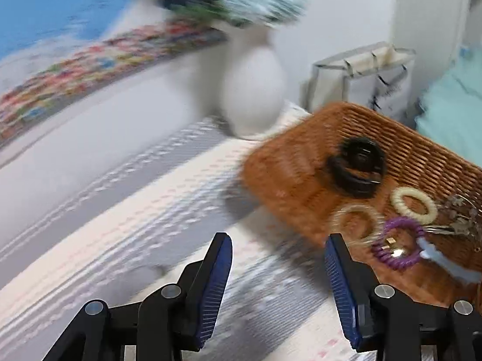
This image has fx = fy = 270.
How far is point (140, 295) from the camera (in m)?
0.218
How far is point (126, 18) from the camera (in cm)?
25.7
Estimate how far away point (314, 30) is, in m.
0.493
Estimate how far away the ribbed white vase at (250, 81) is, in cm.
35.6
